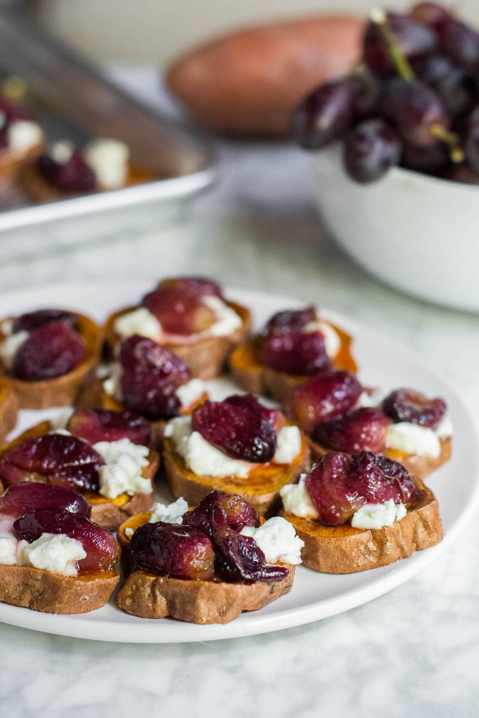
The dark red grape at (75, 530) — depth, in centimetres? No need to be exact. 32 cm
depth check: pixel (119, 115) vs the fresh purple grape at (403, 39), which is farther Pixel (119, 115)
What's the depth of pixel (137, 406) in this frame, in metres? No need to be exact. 0.38 m
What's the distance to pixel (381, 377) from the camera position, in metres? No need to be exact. 0.41 m
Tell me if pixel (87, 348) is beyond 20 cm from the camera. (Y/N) Y
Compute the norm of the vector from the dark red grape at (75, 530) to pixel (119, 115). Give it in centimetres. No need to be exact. 28 cm
